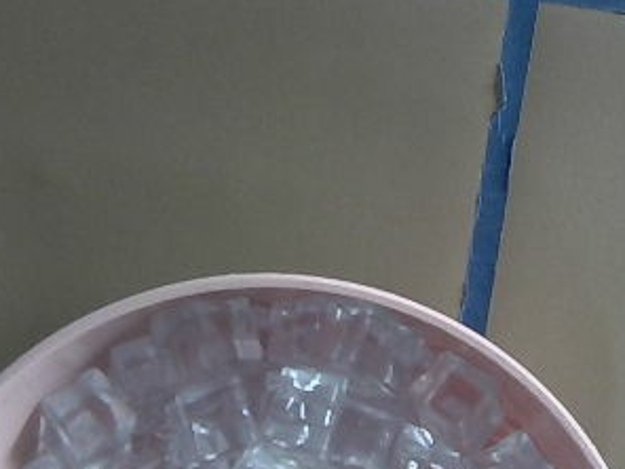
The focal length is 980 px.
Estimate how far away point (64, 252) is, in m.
0.346
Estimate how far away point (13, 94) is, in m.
0.343
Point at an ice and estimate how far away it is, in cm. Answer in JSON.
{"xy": [457, 396], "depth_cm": 29.8}
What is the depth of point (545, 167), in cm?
34.5
